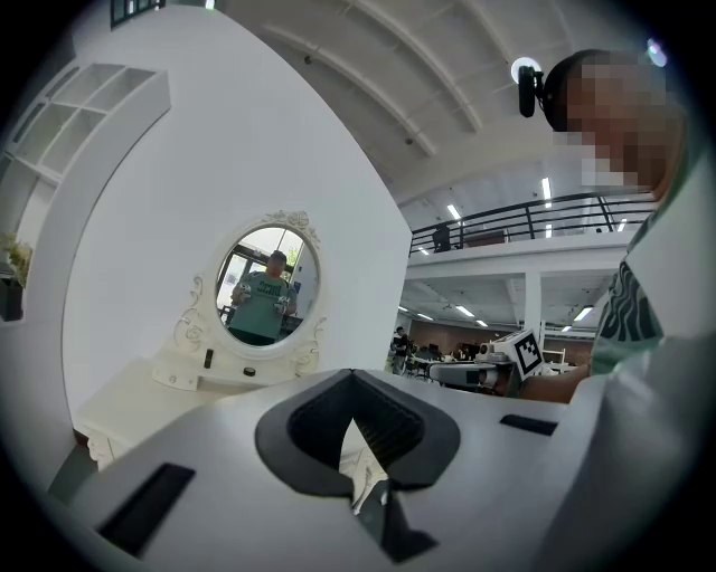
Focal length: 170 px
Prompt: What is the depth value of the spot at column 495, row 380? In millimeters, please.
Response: 194

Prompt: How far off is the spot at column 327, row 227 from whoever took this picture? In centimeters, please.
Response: 86.1

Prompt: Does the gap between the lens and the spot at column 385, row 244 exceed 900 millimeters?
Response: yes

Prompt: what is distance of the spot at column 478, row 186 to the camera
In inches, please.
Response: 132.7

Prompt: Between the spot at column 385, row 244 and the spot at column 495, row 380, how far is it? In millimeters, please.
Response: 1074

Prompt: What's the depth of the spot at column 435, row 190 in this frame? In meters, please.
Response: 3.918

